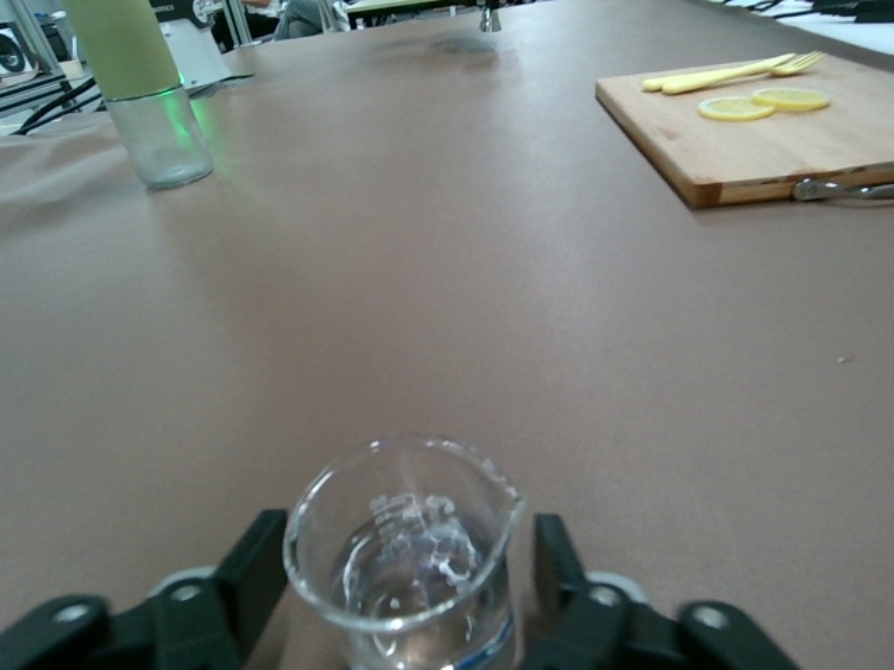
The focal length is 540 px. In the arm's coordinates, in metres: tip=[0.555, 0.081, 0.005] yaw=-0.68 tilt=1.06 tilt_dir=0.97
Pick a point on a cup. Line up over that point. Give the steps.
Cup: at (396, 543)
Where the gripper would land: (414, 533)
Gap right in the picture: about -0.004 m
Gap up in the picture: about -0.007 m
Picture right, in the arm's axes = (cos(yaw), sin(yaw)) = (cos(-0.68), sin(-0.68)) = (0.778, -0.629)
Picture up, in the arm's axes = (-sin(yaw), cos(yaw)) = (0.629, 0.778)
Move = gap right * picture right + gap up * picture up = -0.004 * (0.778, -0.629) + (-0.007) * (0.629, 0.778) = (-0.008, -0.003) m
New position = tip + move = (0.555, 0.081) + (-0.008, -0.003) = (0.547, 0.078) m
Length of the move = sqrt((-0.008)^2 + (-0.003)^2) = 0.009 m
Lined up before the move (within 0.02 m)? 0.009 < 0.02, so yes
